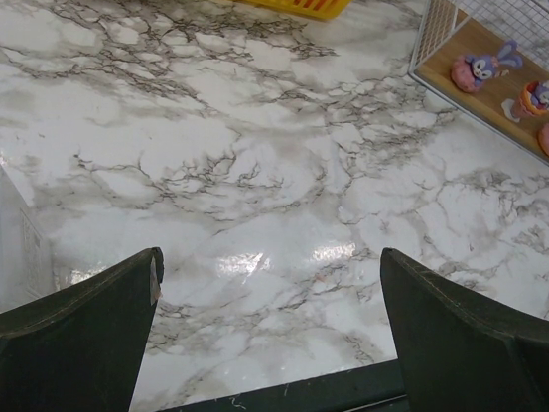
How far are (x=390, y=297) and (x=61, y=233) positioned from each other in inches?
11.42

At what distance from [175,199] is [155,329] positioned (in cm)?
11.8

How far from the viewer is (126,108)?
0.38 meters

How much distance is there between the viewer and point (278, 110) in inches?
17.51

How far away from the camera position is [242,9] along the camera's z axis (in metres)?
0.47

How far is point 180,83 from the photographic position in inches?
16.19

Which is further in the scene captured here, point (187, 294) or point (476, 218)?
point (476, 218)

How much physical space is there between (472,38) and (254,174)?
46.0 centimetres

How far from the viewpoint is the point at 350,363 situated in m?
0.38

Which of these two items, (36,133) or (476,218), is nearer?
(36,133)

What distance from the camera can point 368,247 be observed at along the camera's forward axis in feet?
1.41

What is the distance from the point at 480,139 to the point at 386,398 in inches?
15.33

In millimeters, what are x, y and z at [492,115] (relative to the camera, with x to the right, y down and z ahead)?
(325, -134, 565)

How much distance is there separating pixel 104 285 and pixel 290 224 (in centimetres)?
30.3

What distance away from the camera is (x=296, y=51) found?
0.48 m

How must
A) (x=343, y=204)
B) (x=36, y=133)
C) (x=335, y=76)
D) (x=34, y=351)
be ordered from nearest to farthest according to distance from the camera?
(x=34, y=351) < (x=36, y=133) < (x=343, y=204) < (x=335, y=76)

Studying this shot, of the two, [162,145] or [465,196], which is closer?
[162,145]

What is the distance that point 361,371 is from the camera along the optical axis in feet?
1.25

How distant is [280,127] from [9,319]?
0.38m

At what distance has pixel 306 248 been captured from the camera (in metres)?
0.40

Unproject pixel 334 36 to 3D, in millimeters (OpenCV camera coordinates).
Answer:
(80, -227, 517)

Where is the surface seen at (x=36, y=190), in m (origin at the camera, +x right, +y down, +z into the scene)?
(-0.200, -0.013, 0.330)

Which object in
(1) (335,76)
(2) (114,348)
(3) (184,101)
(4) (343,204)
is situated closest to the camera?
(2) (114,348)
